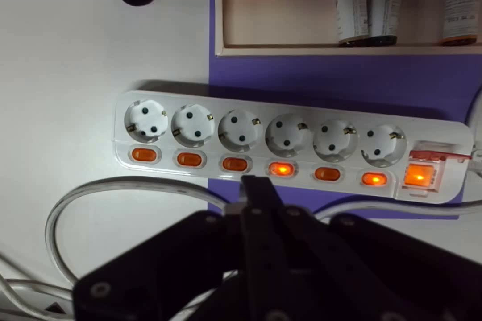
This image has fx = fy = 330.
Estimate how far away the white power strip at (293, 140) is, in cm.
29.7
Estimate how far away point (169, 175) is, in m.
0.341
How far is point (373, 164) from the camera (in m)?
0.294
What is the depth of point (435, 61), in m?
0.308
